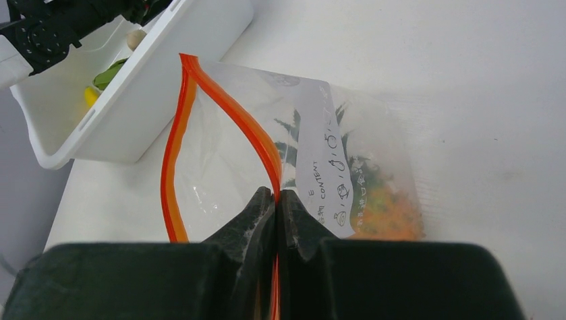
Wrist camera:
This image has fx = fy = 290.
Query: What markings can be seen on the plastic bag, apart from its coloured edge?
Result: Leaf-like shapes and dark writing
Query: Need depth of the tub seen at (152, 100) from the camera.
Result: approximately 0.460 m
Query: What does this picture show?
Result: A black gripper pinches a clear, orange-edged plastic bag above a pale surface, with a white tub holding several items at the upper left.
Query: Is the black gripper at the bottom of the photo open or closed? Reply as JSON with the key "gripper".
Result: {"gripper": "closed"}
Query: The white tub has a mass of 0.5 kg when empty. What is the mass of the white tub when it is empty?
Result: The empty white tub has a mass of 0.5 kg.
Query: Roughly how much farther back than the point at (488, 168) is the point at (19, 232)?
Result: approximately 0.290 m
